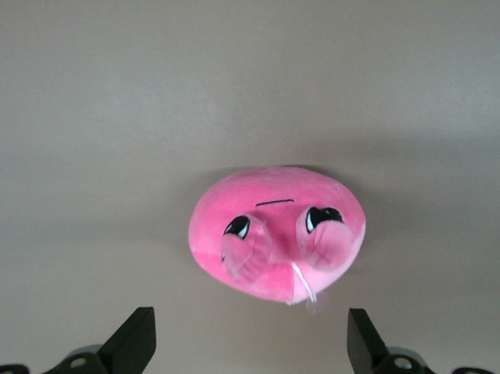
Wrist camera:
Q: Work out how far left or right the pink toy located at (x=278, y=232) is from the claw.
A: Right by 1.5 centimetres
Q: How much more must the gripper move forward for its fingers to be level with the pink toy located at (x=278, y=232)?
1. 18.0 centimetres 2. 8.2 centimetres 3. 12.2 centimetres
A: 3. 12.2 centimetres
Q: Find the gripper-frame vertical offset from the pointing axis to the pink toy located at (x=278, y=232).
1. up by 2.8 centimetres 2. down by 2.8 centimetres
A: 1. up by 2.8 centimetres
